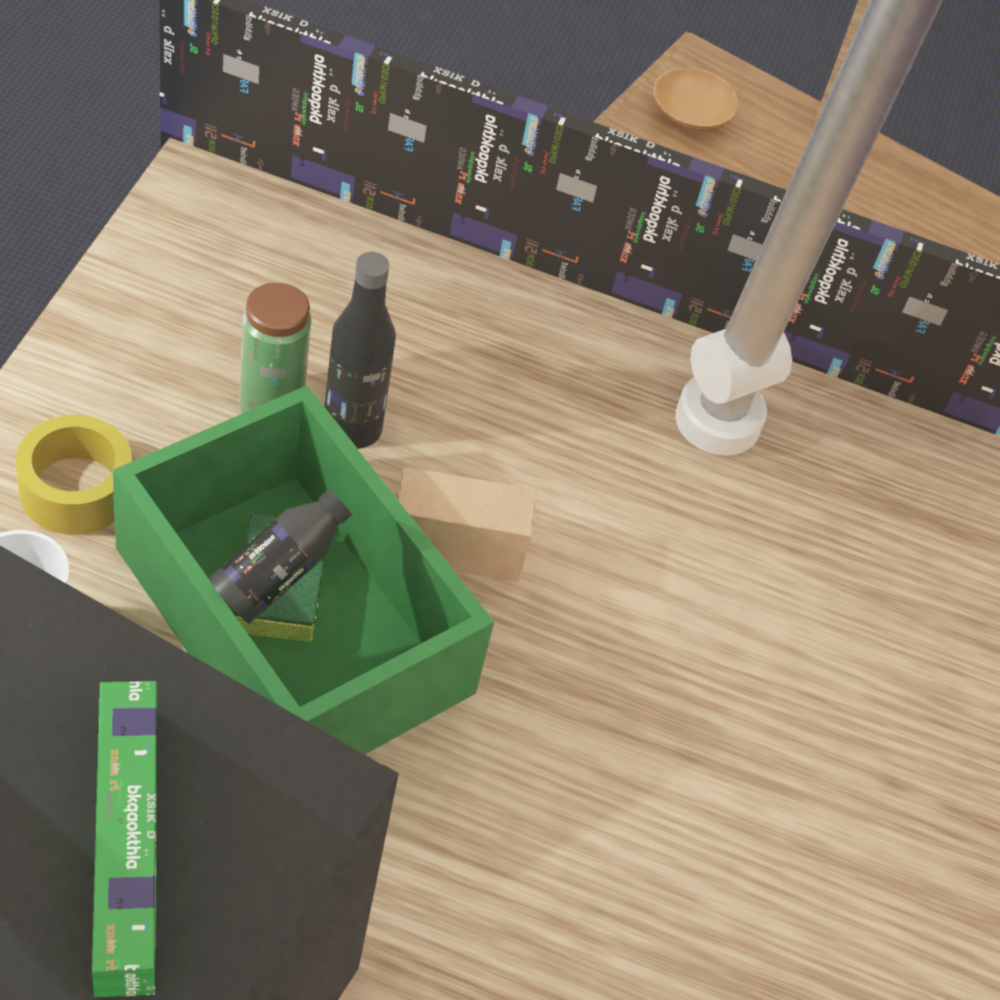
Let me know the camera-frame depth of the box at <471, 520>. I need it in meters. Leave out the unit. 1.67
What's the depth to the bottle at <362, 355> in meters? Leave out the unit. 1.69
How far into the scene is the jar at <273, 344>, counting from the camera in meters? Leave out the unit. 1.69
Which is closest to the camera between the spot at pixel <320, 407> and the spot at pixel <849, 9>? spot at pixel <320, 407>
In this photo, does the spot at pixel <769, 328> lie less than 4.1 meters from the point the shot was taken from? yep
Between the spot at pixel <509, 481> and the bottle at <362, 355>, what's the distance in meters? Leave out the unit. 0.21
